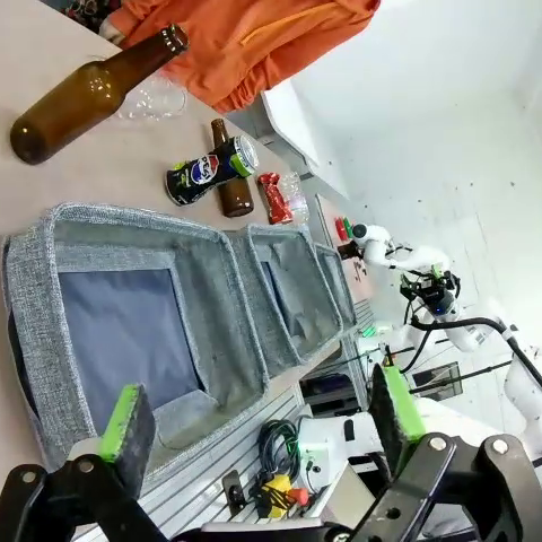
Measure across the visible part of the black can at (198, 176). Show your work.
Actual span ≈ 13.7 cm
Endpoints: (167, 192), (254, 149)
Span in the image = sqrt((254 - 167)^2 + (192 - 149)^2) = 97 px
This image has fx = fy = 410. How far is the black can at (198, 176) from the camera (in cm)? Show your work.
Depth = focal length * actual span / span in the image = 410 * 13.7 / 97 = 57.9 cm
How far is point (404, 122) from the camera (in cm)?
332.0
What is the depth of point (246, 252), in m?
0.56
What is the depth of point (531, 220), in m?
2.92
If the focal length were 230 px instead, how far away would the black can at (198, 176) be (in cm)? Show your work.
Depth = focal length * actual span / span in the image = 230 * 13.7 / 97 = 32.5 cm
